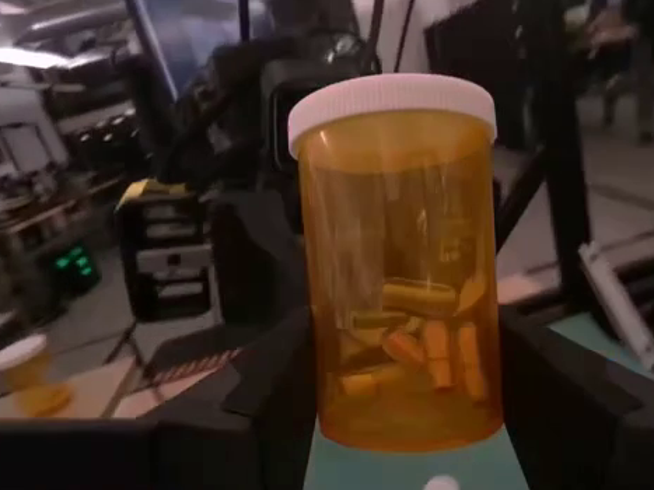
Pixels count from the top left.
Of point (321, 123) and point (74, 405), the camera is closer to point (321, 123).
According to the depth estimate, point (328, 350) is 8.8 centimeters from the camera.
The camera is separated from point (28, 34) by 449.6 centimeters.
